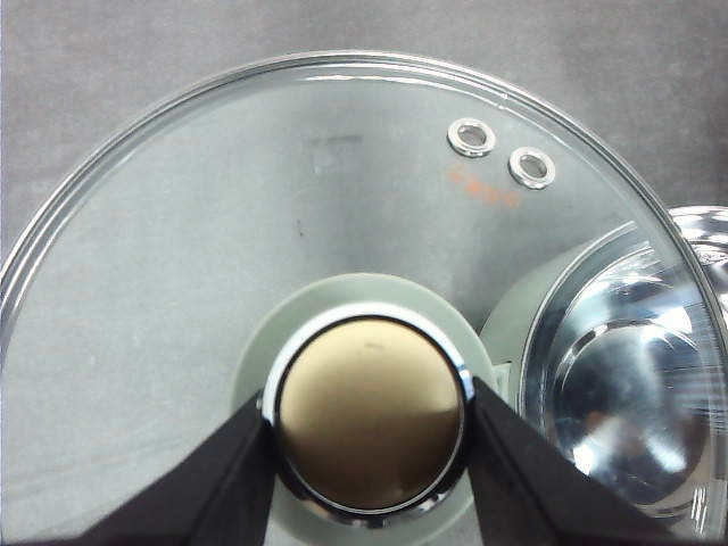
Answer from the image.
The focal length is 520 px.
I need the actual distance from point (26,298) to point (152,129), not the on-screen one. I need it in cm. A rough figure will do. 7
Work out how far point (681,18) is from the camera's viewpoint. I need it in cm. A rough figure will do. 50
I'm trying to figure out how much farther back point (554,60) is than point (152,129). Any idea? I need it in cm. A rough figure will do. 31
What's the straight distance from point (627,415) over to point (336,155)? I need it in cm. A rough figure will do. 29
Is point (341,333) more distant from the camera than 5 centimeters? yes
